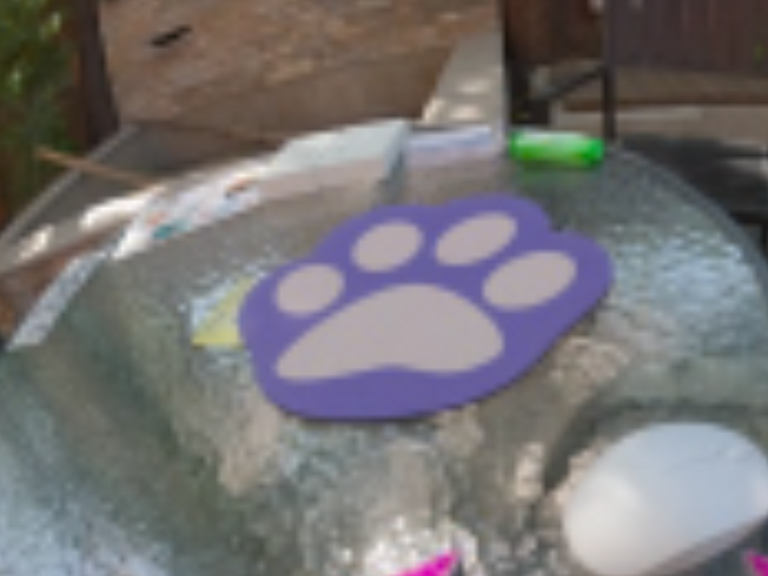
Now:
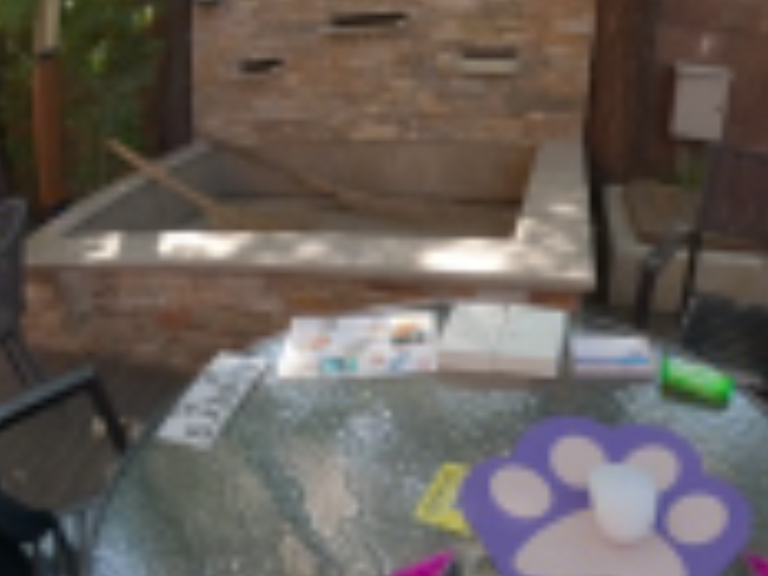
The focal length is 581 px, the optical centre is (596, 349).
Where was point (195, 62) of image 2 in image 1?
[109, 54]
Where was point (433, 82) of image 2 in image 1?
[340, 8]
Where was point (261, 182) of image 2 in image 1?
[191, 148]
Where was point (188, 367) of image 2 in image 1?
hidden
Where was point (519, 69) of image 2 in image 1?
out of view
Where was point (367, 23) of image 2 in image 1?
out of view
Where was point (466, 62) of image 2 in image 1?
out of view
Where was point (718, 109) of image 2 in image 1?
out of view
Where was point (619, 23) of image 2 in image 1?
out of view
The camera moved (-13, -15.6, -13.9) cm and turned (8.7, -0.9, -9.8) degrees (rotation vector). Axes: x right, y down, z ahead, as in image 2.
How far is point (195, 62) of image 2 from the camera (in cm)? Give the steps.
In image 1: (109, 54)
Lens distortion: too large to triangulate
Depth ≈ 269.2 cm
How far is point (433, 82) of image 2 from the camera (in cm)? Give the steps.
In image 1: (340, 8)
Lens distortion: too large to triangulate
Depth ≈ 297.3 cm
